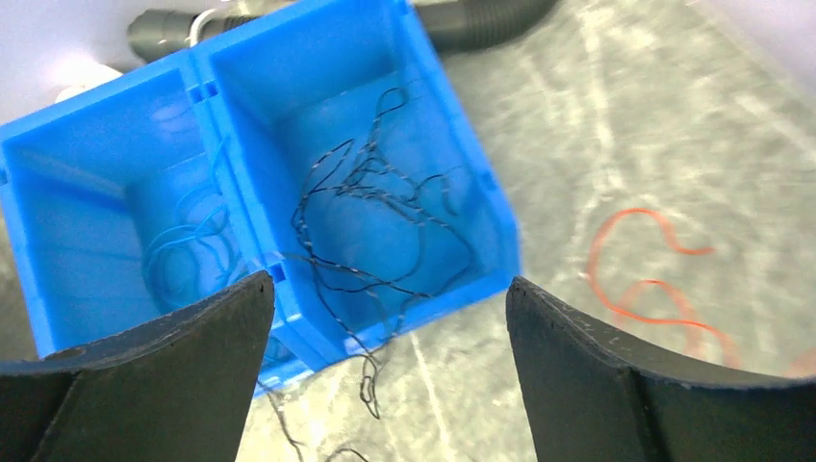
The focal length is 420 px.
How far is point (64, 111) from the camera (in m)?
0.282
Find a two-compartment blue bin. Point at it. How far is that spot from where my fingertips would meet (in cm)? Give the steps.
Where the fingertips would meet: at (389, 282), depth ≈ 14.9 cm
Two-compartment blue bin: at (163, 168), depth ≈ 38.4 cm
Ahead = object depth - fingertip depth = 38.4 - 14.9 = 23.5 cm
Right of the fingertips ≈ -22.1 cm
Down from the fingertips ≈ -7.8 cm
Total distance = √(ahead² + right² + down²) = √(23.5² + (-22.1)² + (-7.8)²) = 33.2 cm
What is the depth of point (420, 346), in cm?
35.3
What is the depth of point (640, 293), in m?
0.350
